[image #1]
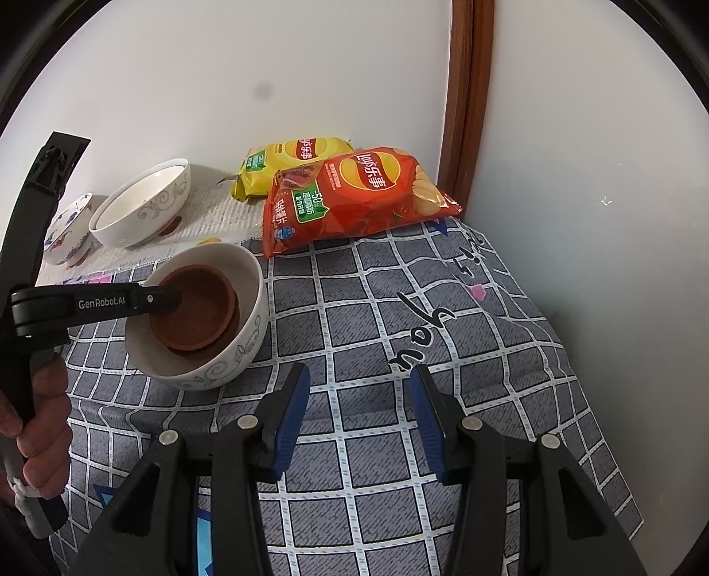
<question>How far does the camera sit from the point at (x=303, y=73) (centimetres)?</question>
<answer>around 31.2 centimetres</answer>
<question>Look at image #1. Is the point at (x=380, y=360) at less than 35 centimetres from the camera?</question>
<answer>yes</answer>
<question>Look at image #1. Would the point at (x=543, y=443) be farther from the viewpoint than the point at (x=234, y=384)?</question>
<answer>no</answer>
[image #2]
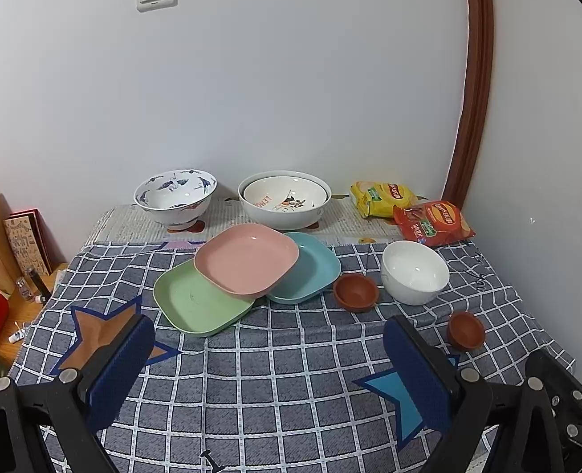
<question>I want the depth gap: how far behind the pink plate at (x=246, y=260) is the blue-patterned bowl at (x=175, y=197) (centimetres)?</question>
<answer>around 16.8 centimetres</answer>
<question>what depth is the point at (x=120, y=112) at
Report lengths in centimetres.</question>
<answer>around 50.4 centimetres</answer>
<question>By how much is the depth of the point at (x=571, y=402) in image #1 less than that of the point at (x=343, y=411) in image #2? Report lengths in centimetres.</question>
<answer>9.3 centimetres</answer>
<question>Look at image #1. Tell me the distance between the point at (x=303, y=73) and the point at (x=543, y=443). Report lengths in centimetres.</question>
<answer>around 49.7 centimetres</answer>
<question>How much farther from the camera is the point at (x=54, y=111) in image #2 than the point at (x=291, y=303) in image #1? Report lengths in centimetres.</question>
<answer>21.5 centimetres</answer>
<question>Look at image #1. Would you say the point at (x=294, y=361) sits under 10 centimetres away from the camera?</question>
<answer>no</answer>
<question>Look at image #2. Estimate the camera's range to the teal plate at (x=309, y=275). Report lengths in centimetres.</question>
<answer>around 46.3 centimetres</answer>
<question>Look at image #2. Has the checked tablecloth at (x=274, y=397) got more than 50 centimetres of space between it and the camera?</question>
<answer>no</answer>
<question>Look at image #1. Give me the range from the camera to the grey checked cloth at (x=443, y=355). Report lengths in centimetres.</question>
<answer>around 18.1 centimetres</answer>
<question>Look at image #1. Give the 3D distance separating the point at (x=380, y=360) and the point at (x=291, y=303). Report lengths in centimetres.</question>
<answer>around 9.1 centimetres</answer>
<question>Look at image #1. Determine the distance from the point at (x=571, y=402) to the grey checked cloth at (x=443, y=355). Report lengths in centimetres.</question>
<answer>around 14.5 centimetres</answer>
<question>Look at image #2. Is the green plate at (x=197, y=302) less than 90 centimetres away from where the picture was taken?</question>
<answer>yes</answer>
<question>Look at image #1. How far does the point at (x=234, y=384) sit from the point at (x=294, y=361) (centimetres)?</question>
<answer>around 5.1 centimetres</answer>
